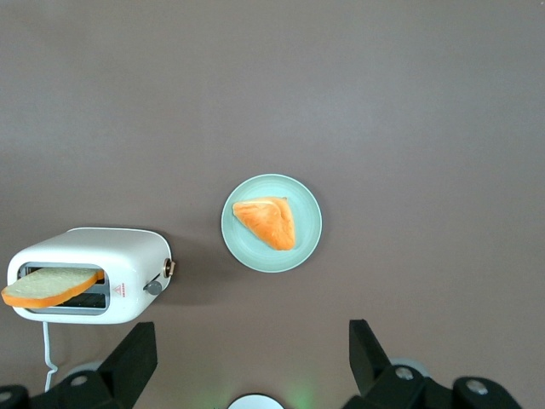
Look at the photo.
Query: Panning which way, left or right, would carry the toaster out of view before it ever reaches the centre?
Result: Right.
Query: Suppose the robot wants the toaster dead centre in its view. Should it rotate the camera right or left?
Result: Left.
